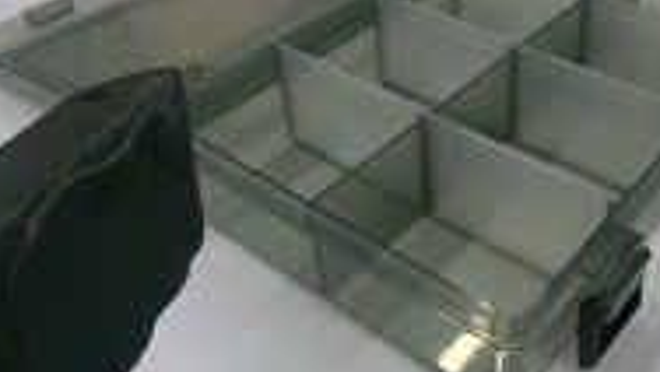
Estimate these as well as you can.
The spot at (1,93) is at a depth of 32 centimeters.
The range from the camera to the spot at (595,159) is 25 centimeters.
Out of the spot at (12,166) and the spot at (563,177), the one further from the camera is the spot at (563,177).
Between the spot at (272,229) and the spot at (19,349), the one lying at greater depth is the spot at (272,229).
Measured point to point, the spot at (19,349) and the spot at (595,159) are 21 centimeters apart.
